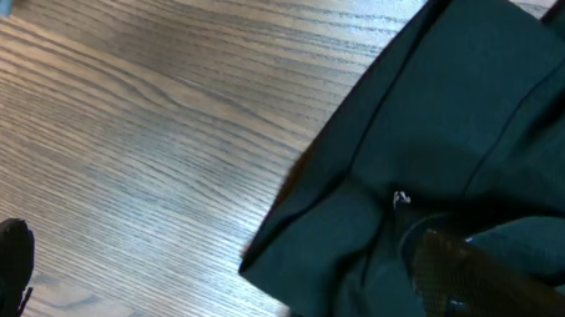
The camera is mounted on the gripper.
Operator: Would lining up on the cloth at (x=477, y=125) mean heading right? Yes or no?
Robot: yes
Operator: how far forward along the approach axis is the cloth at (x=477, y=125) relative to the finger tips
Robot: 108 mm.
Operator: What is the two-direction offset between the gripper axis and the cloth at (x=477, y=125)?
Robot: Right: 127 mm and down: 30 mm.
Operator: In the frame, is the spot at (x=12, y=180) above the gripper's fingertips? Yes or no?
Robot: Yes.
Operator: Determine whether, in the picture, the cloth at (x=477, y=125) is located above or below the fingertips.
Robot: Above.
